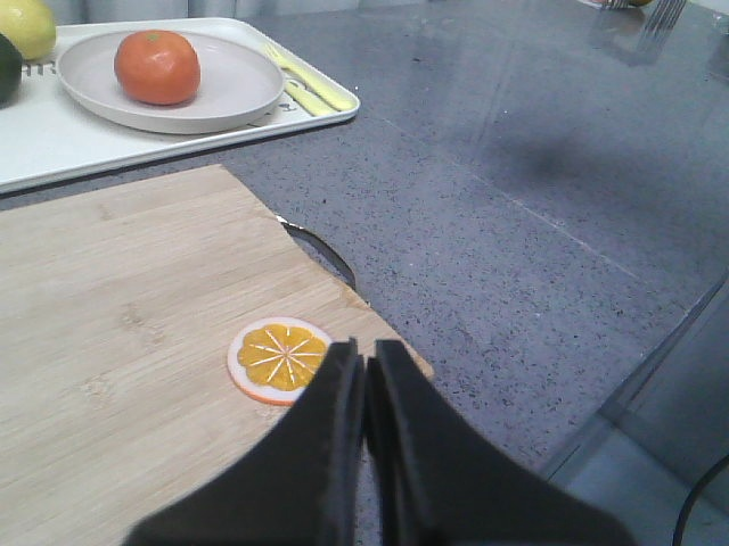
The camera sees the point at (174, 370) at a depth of 28.4 centimeters.
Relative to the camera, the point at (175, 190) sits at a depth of 40.0 centimeters.
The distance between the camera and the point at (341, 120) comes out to 55.6 centimeters.
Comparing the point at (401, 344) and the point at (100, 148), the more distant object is the point at (100, 148).
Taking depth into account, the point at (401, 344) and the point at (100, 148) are 40.3 centimeters apart.
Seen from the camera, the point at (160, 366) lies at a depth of 28.5 centimeters.
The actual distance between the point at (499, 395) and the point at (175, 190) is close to 25.9 centimeters.
